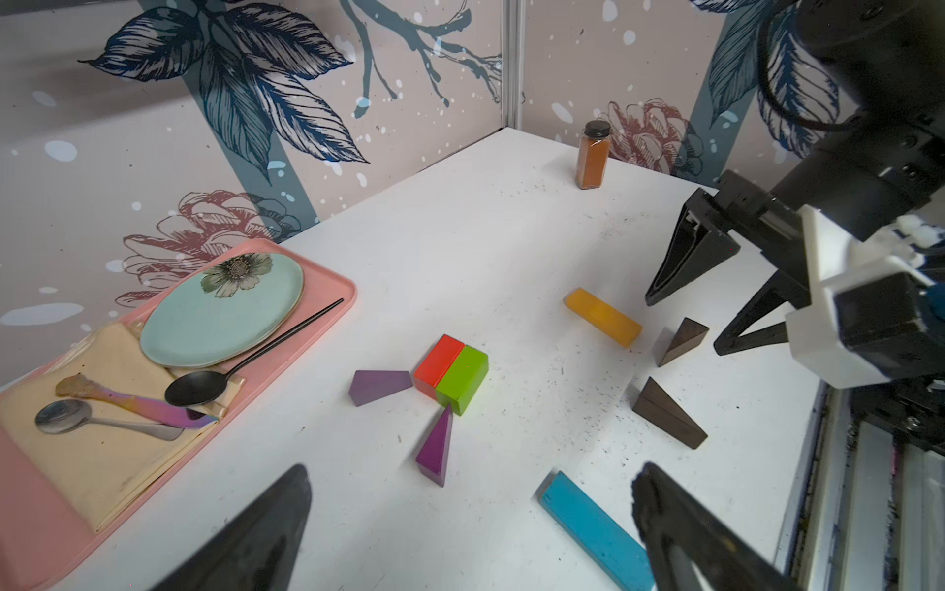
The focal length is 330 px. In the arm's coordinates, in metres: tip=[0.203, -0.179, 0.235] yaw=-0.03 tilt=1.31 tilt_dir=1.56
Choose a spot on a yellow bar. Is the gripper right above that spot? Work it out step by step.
Yellow bar: at (603, 316)
Spot straight below the gripper: below the picture
Gap right in the picture: about 0.152 m
Gap up in the picture: about 0.246 m
Picture right, in the arm's axes = (cos(yaw), sin(yaw)) = (cos(-0.03), sin(-0.03)) = (1.000, -0.030)
Picture up, in the arm's axes = (-sin(yaw), cos(yaw)) = (0.030, 1.000)
Move = gap right * picture right + gap up * picture up = 0.152 * (1.000, -0.030) + 0.246 * (0.030, 1.000) = (0.159, 0.241) m
Goal = tip + move = (0.203, -0.179) + (0.159, 0.241) = (0.362, 0.062) m
Length of the move = sqrt(0.159^2 + 0.241^2) = 0.289 m
Lined up (within 0.02 m)? 0.289 >= 0.02, so no
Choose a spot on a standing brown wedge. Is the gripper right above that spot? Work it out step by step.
Standing brown wedge: at (683, 341)
Spot straight below the gripper: below the picture
Gap right in the picture: about 0.220 m
Gap up in the picture: about 0.196 m
Picture right, in the arm's axes = (cos(yaw), sin(yaw)) = (cos(-0.03), sin(-0.03)) = (1.000, -0.030)
Picture up, in the arm's axes = (-sin(yaw), cos(yaw)) = (0.030, 1.000)
Move = gap right * picture right + gap up * picture up = 0.220 * (1.000, -0.030) + 0.196 * (0.030, 1.000) = (0.226, 0.189) m
Goal = tip + move = (0.203, -0.179) + (0.226, 0.189) = (0.429, 0.010) m
Length of the move = sqrt(0.226^2 + 0.189^2) = 0.295 m
Lined up (within 0.02 m)? 0.295 >= 0.02, so no
